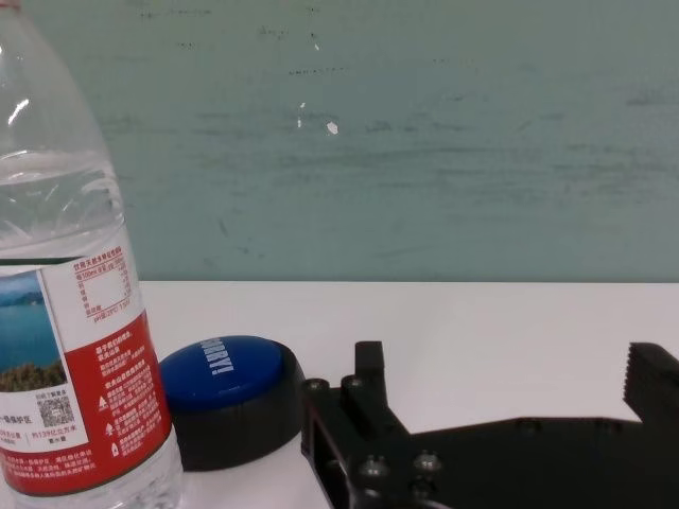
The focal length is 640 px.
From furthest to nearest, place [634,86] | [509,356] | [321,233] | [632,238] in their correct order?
[321,233] → [632,238] → [634,86] → [509,356]

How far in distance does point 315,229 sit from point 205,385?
0.237 m

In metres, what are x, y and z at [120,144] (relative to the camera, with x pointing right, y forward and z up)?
(-0.191, 0.541, 0.099)

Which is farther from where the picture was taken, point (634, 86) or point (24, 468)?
point (634, 86)

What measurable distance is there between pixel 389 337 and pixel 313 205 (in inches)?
5.63

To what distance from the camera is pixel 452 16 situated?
437 mm

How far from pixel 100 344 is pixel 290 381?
0.376 ft

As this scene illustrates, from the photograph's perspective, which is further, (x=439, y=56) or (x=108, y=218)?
(x=439, y=56)

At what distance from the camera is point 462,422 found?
32.4 centimetres

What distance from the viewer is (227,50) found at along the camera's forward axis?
0.488 m

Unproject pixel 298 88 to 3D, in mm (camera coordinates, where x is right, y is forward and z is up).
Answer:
(-38, 483, 131)

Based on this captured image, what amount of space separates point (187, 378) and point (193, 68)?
0.929ft

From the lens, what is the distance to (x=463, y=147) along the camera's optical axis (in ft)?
1.527

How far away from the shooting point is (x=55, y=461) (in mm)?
230

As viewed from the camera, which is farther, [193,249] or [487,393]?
[193,249]

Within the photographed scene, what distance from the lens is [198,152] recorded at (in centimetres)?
52.4

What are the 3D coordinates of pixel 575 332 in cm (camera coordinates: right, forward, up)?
(14.2, 40.4, -4.3)

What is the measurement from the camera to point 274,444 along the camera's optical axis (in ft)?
1.020

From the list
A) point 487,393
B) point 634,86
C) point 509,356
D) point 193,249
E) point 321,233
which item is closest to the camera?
point 487,393

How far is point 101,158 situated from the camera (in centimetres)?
23.2

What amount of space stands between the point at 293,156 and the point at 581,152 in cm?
21.2

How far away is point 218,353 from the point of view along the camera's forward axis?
324 millimetres

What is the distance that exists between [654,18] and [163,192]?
15.22 inches
